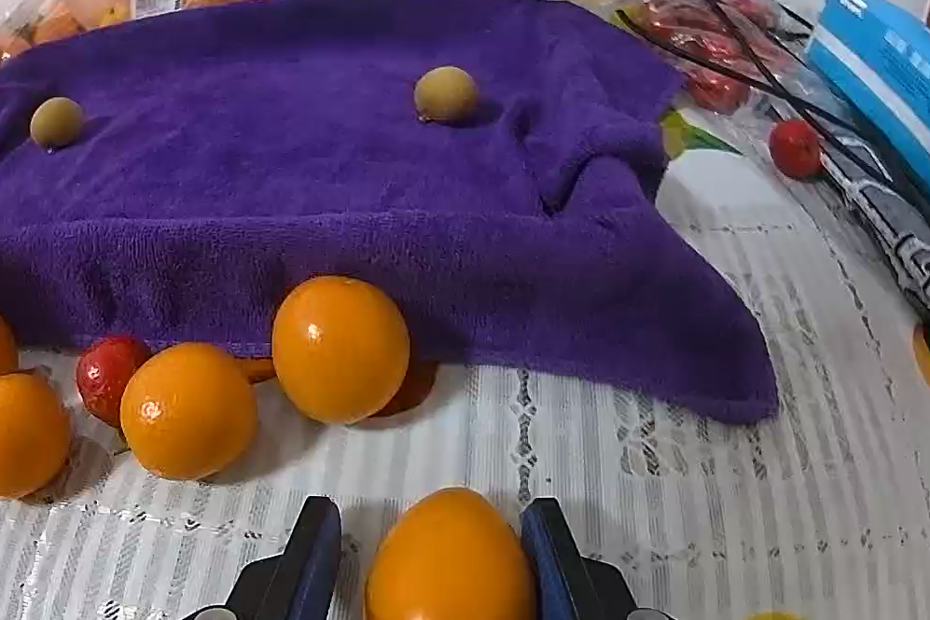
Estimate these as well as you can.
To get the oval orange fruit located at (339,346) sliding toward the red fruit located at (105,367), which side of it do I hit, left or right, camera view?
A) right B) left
A
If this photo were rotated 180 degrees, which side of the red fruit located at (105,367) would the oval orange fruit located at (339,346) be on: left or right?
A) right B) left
B
